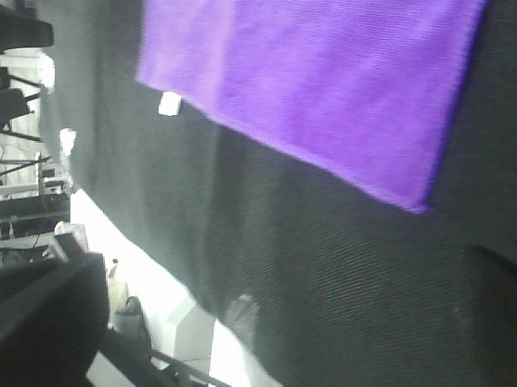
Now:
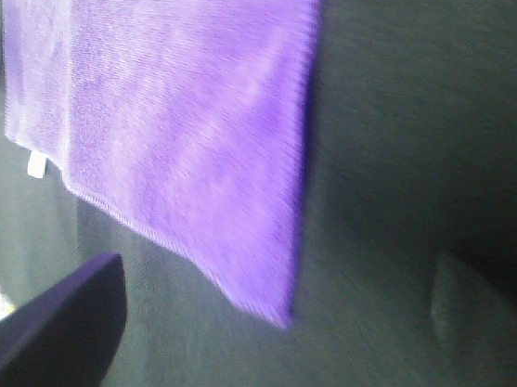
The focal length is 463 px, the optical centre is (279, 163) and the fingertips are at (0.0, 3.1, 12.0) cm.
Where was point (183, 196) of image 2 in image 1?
[332, 118]
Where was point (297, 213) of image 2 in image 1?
[448, 123]
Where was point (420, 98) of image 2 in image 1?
out of view
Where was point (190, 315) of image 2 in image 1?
[322, 217]
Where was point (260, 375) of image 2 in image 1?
[387, 257]
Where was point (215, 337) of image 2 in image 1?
[347, 232]
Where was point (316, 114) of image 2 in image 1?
[486, 43]
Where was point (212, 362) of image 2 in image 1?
[340, 252]
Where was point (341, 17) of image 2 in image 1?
out of view
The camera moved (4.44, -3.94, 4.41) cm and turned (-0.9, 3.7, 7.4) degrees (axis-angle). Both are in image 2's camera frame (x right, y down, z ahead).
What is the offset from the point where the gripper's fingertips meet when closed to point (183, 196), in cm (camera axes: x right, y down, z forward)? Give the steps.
Match in image 1: (332, 118)
Lens distortion: small
Without the rotation = (332, 118) rotated by (0.9, -3.7, -7.4) degrees = (295, 106)
Disparity in x = 295 − 183 = 112 px
Pixels from centre = 295 − 279 = 16 px
Depth = (focal length × move right − pixels from centre × move ahead) / disparity = (463 × 4.44 − 16 × 4.41) / 112 = (2055.72 − 70.56) / 112 = 1985.16 / 112 = 17.7 cm
Right of the camera = (x − centre x) × depth / focal length = (183 − 279) × 17.7 / 463 = -3.7 cm
Down from the camera = (y − centre y) × depth / focal length = (196 − 163) × 17.7 / 463 = 1.3 cm
From the fingertips = (right, down, depth) − fingertips = (-3.7, 1.3, 17.7) − (0.0, 3.1, 12.0) = (-3.7, -1.8, 5.7) cm
Would closing now pinch that exact spot? no
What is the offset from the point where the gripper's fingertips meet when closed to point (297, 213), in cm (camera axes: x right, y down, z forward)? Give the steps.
Match in image 1: (448, 123)
Lens distortion: small
Without the rotation = (448, 123) rotated by (0.9, -3.7, -7.4) degrees = (408, 97)
Disparity in y = 97 − 213 = -116 px
Pixels from centre = 97 − 163 = -66 px
Depth = (focal length × move down − pixels from centre × move ahead) / disparity = (463 × (-3.94) − (-66) × 4.41) / (-116) = (-1824.22 − (-291.06)) / (-116) = -1533.16 / (-116) = 13.2 cm
Right of the camera = (x − centre x) × depth / focal length = (297 − 279) × 13.2 / 463 = 0.5 cm
Down from the camera = (y − centre y) × depth / focal length = (213 − 163) × 13.2 / 463 = 1.4 cm
From the fingertips = (right, down, depth) − fingertips = (0.5, 1.4, 13.2) − (0.0, 3.1, 12.0) = (0.5, -1.7, 1.2) cm
Would closing now pinch that exact spot? no
